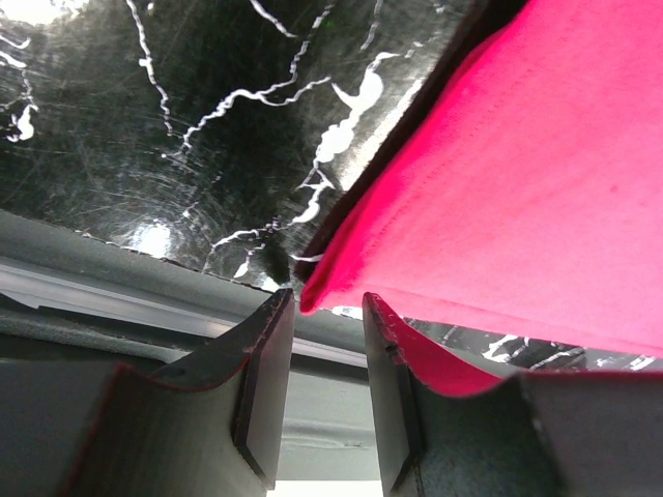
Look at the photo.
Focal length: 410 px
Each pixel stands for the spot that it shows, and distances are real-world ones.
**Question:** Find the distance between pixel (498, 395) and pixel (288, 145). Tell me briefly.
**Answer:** Best guess: 0.093 m.

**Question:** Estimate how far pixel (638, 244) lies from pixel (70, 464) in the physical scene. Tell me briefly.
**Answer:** Roughly 0.232 m in a straight line.

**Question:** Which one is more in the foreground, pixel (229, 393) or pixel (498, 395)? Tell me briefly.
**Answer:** Pretty sure it's pixel (498, 395).

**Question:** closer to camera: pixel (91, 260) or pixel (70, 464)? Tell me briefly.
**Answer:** Pixel (70, 464) is the nearer one.

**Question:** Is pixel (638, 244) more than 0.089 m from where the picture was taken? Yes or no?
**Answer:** yes

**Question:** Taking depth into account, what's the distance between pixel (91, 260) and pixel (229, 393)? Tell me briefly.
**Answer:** The distance is about 0.091 m.

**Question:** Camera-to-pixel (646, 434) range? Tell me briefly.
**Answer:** It's 0.032 m away.

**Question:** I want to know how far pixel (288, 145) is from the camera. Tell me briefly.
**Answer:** Depth: 0.116 m.

